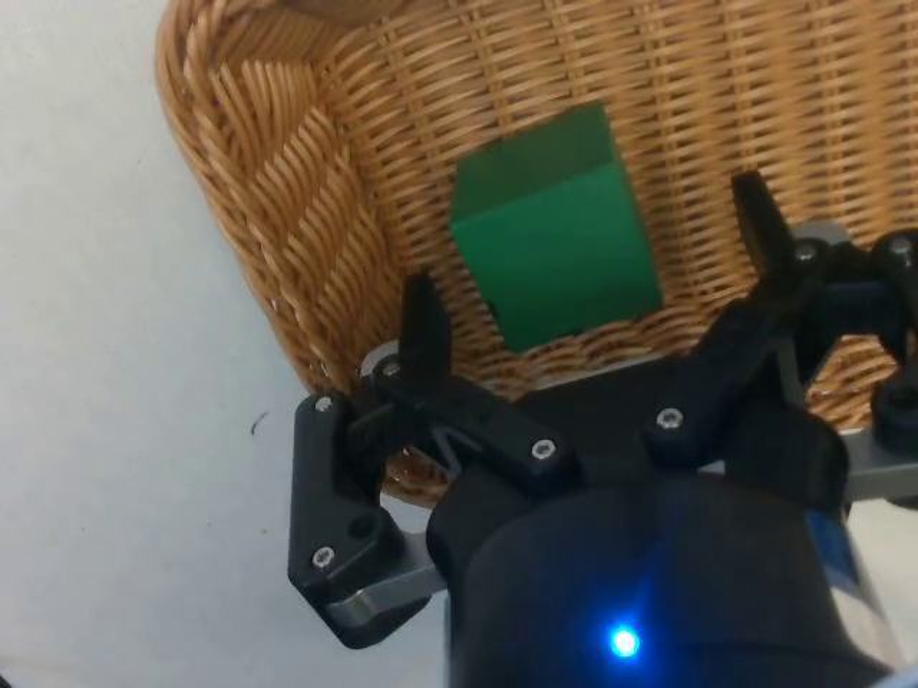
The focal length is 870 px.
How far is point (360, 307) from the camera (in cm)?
29.9
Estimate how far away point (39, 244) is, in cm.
33.3
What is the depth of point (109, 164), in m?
0.313
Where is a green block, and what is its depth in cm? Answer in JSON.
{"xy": [555, 230], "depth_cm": 24.8}
